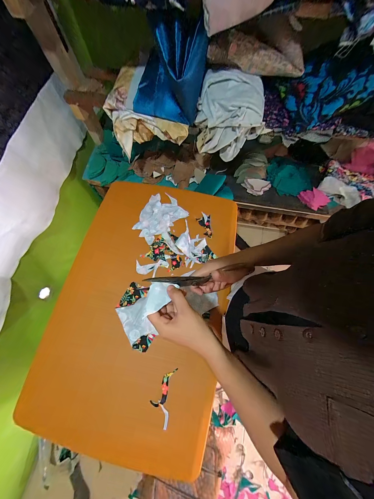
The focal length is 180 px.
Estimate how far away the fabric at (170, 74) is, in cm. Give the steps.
Edge pixels: (181, 12), (164, 119)
Real size ≈ 27.7 cm
Size in pixels = √((181 - 164)² + (119 - 12)²) = 108 px
Distance = focal length × real size / size in pixels = 180 × 27.7 / 108 = 46.2 cm
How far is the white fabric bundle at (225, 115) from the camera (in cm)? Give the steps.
Edge pixels: (229, 69), (229, 161)
Real size ≈ 27.1 cm
Size in pixels = 161 - 69 = 92 px
Distance = focal length × real size / size in pixels = 180 × 27.1 / 92 = 53.0 cm
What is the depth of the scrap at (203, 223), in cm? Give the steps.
Edge pixels: (201, 213), (212, 235)
Real size ≈ 8.0 cm
Size in pixels = √((212 - 201)² + (235 - 213)²) = 25 px
Distance = focal length × real size / size in pixels = 180 × 8.0 / 25 = 57.6 cm
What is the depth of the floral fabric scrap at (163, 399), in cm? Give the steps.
Edge pixels: (175, 368), (164, 430)
Real size ≈ 15.4 cm
Size in pixels = √((175 - 164)² + (430 - 368)²) = 63 px
Distance = focal length × real size / size in pixels = 180 × 15.4 / 63 = 44.0 cm
